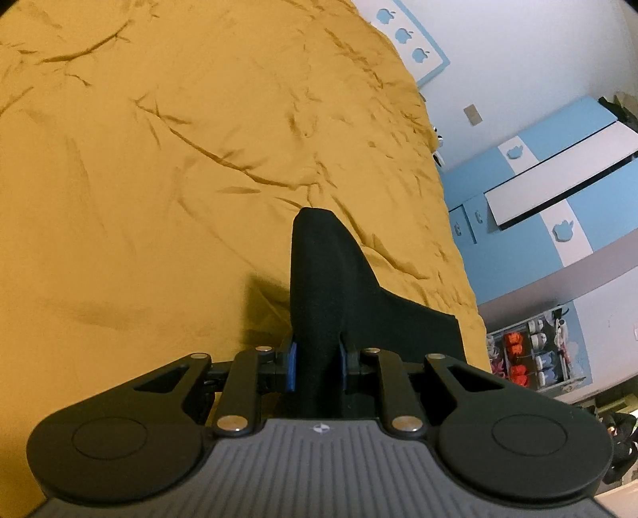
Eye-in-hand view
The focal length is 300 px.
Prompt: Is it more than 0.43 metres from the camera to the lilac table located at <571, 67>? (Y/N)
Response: not in this picture

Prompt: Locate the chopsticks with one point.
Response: not visible

Prompt: Ranking the point at <280, 46> and the point at <412, 264> by distance from the camera, which comes out farther?
Response: point at <280, 46>

Prompt: Where in the image can you see the mustard-yellow bed sheet?
Response: <159, 159>

Prompt: is the point at <337, 35> closer than 0.7 metres to the camera
(Y/N)
Response: N

